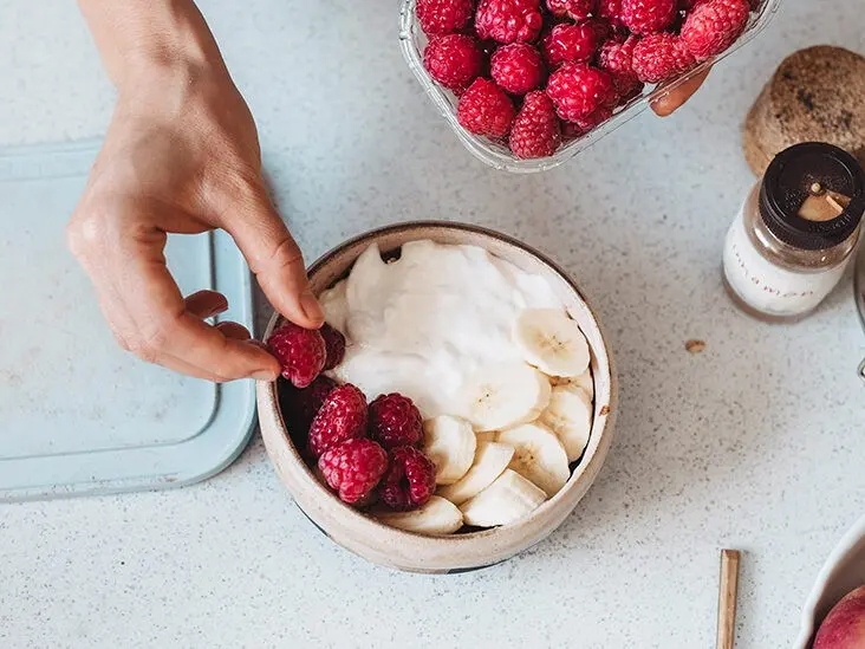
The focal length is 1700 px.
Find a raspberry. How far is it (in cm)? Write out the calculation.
Location: (338, 419)
Edge pixels: (312, 455), (361, 391)
Apparent size = sqrt((361 - 312)^2 + (455 - 391)^2) = 81 px
True size: about 2.8 cm
Depth = focal length * true size / apparent size = 1700 * 2.8 / 81 = 58.8 cm
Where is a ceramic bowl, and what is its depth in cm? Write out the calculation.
Location: (449, 545)
Edge pixels: (378, 563), (520, 244)
Apparent size = sqrt((520 - 378)^2 + (563 - 244)^2) = 349 px
True size: about 12.5 cm
Depth = focal length * true size / apparent size = 1700 * 12.5 / 349 = 60.9 cm
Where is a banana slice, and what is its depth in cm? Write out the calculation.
Location: (502, 501)
Edge pixels: (462, 517), (538, 488)
Apparent size = sqrt((538 - 462)^2 + (517 - 488)^2) = 81 px
True size: about 2.9 cm
Depth = focal length * true size / apparent size = 1700 * 2.9 / 81 = 60.9 cm
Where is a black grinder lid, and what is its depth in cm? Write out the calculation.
Location: (798, 189)
Edge pixels: (782, 240), (840, 149)
Apparent size = sqrt((840 - 782)^2 + (240 - 149)^2) = 108 px
True size: about 4.0 cm
Depth = focal length * true size / apparent size = 1700 * 4.0 / 108 = 63.0 cm
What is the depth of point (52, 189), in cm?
69.5
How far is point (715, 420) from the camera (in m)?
0.680
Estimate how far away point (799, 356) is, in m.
0.690
